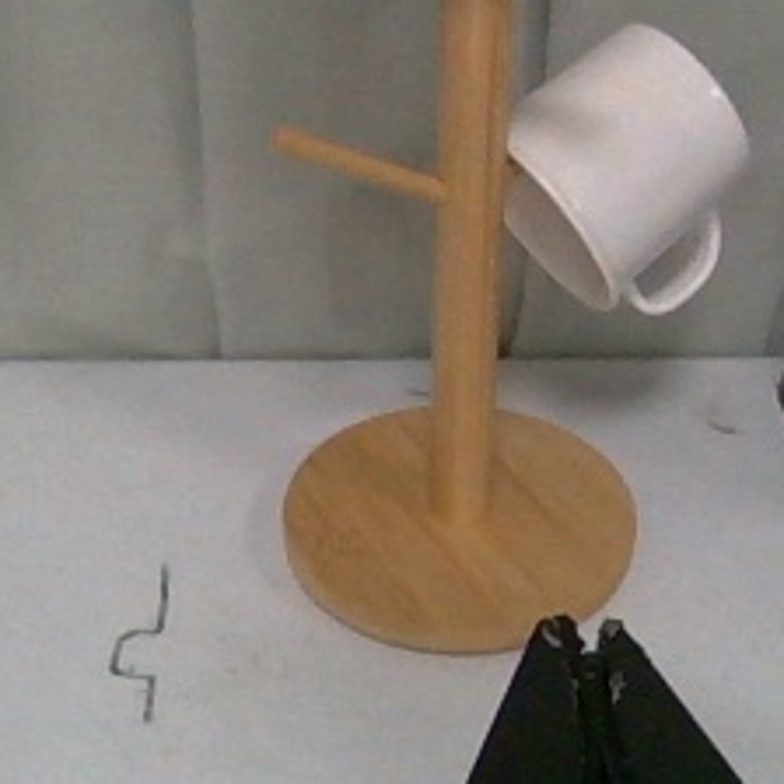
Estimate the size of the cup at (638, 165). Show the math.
Actual size ≈ 8.1 cm
Edge pixels: (540, 264), (718, 86)
Size in pixels = √((718 − 540)² + (264 − 86)²) = 252 px
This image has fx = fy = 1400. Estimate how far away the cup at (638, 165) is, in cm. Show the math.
Depth = focal length × actual size / size in pixels = 1400 × 8.1 / 252 = 45.0 cm
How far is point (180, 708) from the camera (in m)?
0.441
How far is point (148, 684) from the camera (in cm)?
44.9
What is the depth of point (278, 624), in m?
0.473
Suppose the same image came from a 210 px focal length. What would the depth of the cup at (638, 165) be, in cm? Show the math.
Depth = focal length × actual size / size in pixels = 210 × 8.1 / 252 = 6.8 cm
